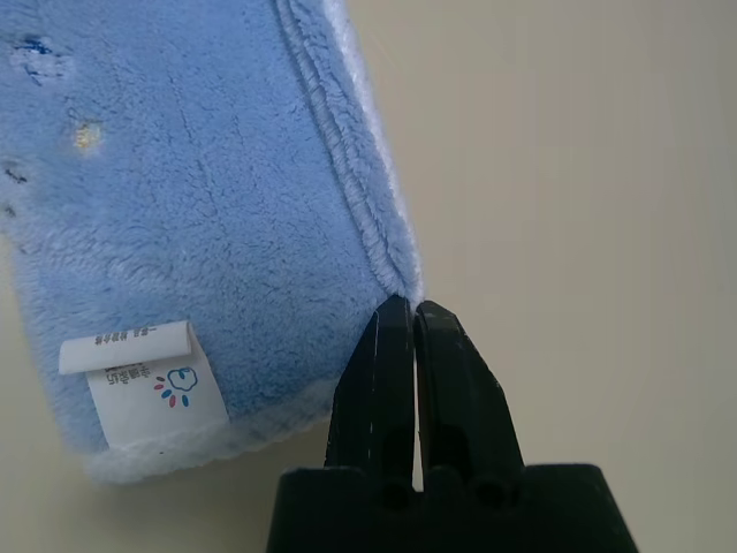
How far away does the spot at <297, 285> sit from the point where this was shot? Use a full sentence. In this image, the depth of the spot at <297, 285> is roughly 0.123 m.
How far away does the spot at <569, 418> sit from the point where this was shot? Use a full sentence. In this image, the depth of the spot at <569, 418> is roughly 0.206 m.
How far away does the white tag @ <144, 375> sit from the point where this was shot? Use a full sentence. In this image, the depth of the white tag @ <144, 375> is roughly 0.108 m.
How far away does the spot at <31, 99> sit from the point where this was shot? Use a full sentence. In this image, the depth of the spot at <31, 99> is roughly 0.110 m.
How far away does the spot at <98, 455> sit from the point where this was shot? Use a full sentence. In this image, the depth of the spot at <98, 455> is roughly 0.104 m.
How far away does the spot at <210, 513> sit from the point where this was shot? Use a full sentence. In this image, the depth of the spot at <210, 513> is roughly 0.121 m.
